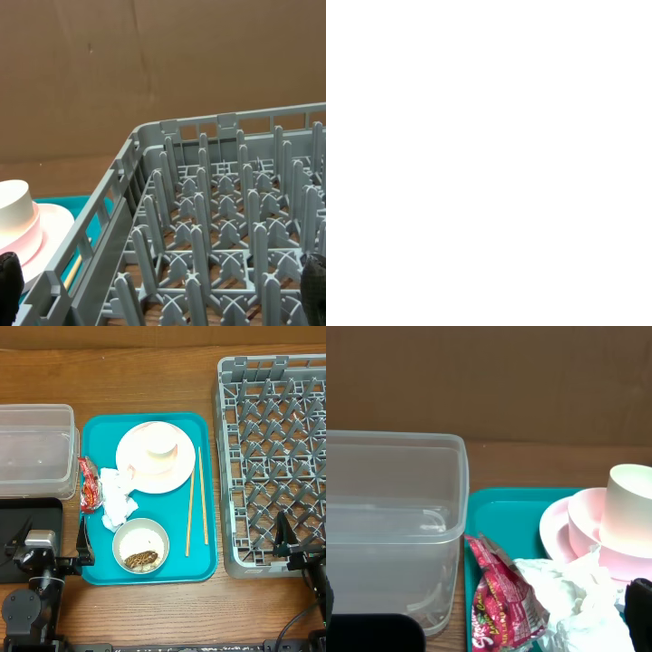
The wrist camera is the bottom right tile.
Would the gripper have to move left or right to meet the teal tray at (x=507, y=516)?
right

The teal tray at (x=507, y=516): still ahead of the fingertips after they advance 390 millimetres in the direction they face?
Nope.

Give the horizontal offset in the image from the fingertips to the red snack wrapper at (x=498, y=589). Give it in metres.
right 0.016

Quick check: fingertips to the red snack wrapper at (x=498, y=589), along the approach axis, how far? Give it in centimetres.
11.8

